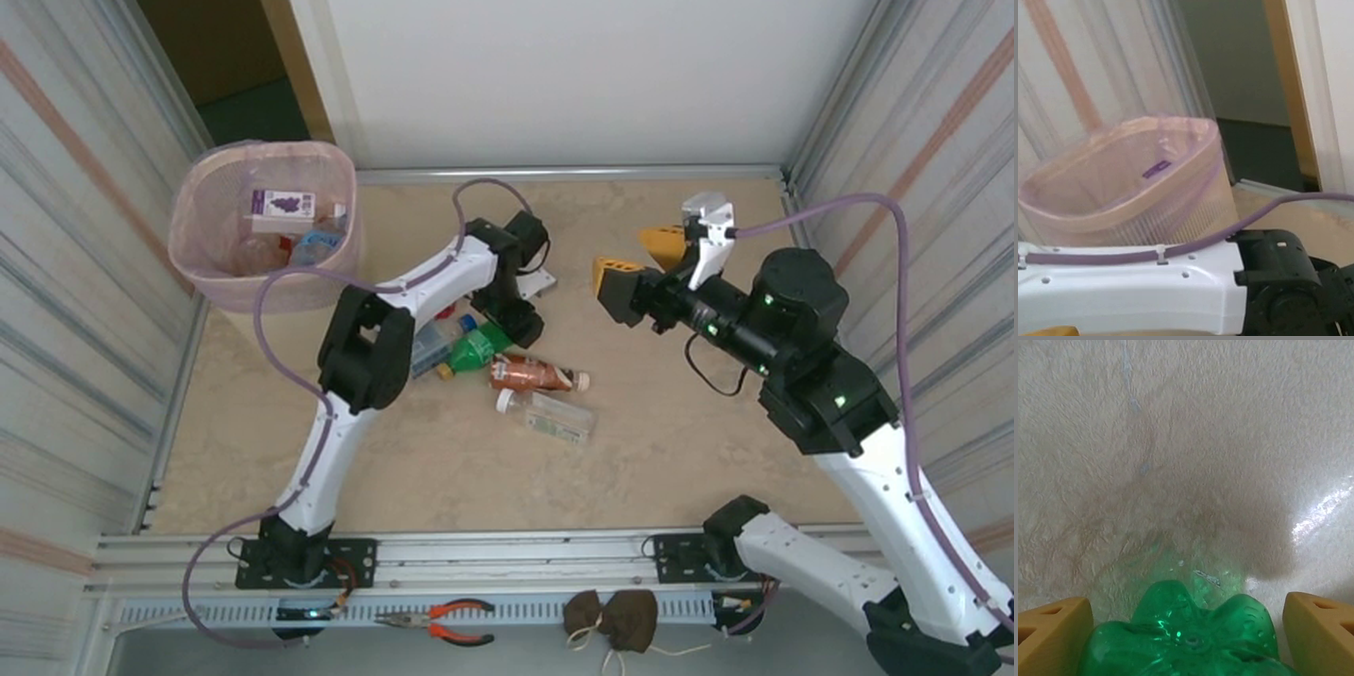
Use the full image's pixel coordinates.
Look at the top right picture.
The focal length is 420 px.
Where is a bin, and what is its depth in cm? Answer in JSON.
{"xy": [1117, 145], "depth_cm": 68.0}
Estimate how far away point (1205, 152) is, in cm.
51.1
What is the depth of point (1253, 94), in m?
3.048
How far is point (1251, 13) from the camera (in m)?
2.640
